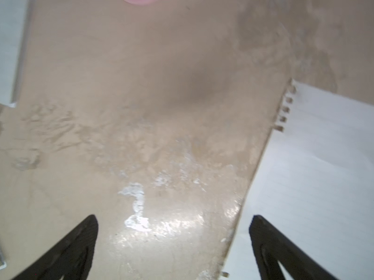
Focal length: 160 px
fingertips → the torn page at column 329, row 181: 177 mm.
